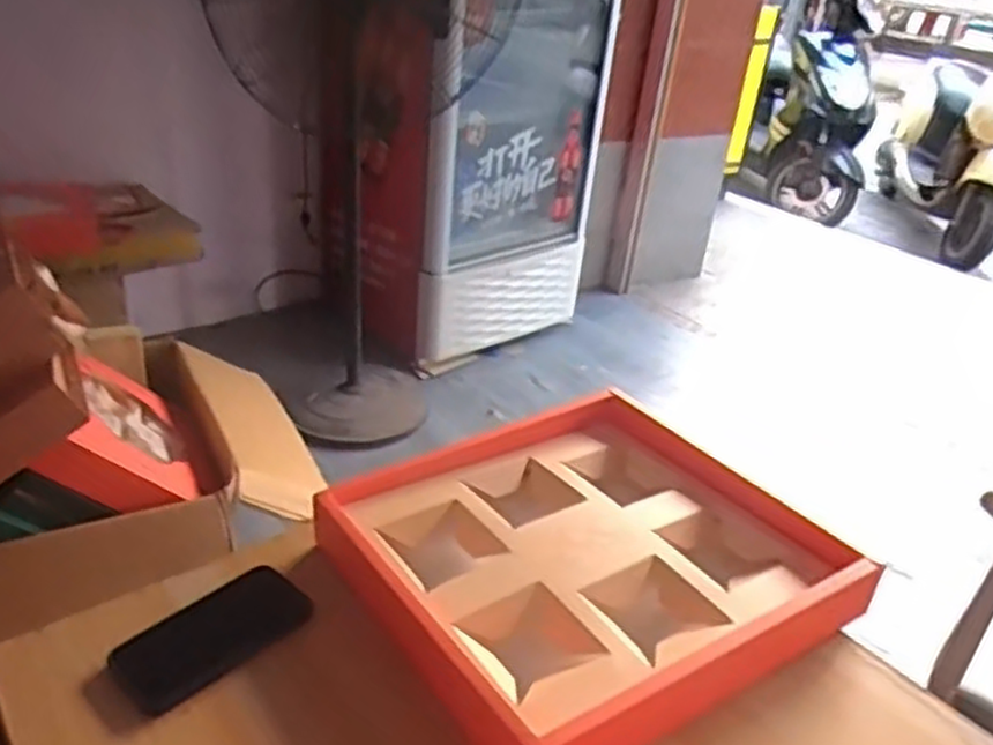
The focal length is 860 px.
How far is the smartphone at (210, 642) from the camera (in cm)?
69.1
